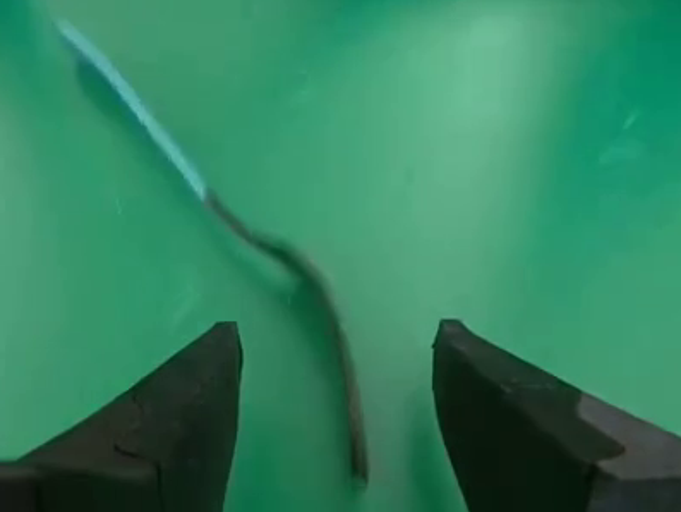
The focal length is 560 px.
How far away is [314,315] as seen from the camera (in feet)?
0.43

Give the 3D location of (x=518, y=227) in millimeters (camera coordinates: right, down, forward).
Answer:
(44, -7, 142)

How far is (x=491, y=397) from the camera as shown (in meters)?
0.08

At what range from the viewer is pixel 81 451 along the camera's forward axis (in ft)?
0.18

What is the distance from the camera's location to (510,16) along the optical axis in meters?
0.19

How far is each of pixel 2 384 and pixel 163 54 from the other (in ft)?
0.38

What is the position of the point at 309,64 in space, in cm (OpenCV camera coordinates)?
(-1.0, -6.1, 17.6)

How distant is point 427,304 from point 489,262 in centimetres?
1.9

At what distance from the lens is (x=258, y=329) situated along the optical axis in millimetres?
128

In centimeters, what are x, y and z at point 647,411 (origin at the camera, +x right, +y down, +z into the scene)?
(6.1, 3.1, 11.9)

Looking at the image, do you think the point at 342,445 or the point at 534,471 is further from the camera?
the point at 342,445

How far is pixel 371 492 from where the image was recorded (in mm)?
110

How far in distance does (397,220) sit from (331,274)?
0.89 inches

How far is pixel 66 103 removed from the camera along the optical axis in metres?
0.17

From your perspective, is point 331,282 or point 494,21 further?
point 494,21

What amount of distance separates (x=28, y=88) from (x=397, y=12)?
0.13 m

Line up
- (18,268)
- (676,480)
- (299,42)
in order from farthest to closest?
(299,42) > (18,268) > (676,480)

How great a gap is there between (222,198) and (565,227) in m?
0.09

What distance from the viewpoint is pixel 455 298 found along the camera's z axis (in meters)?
0.13

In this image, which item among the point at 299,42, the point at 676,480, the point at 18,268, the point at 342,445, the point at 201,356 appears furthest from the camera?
the point at 299,42

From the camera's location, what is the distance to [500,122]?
16.1 cm
